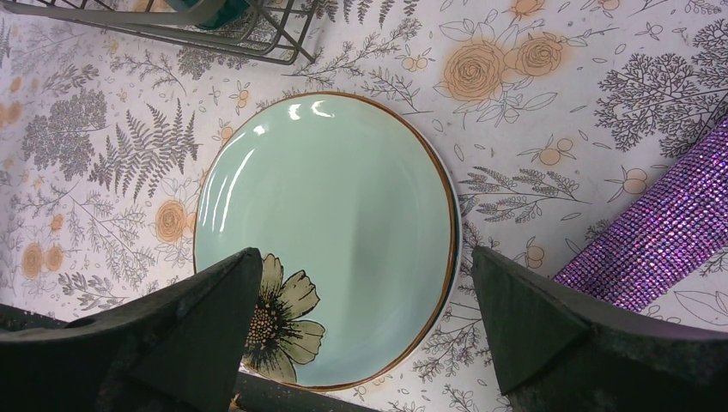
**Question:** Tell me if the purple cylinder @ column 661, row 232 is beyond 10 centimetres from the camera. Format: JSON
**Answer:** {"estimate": true}

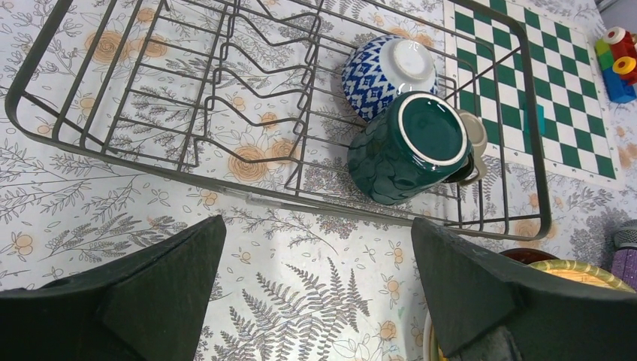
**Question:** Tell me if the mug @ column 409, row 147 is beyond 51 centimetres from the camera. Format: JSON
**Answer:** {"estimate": false}

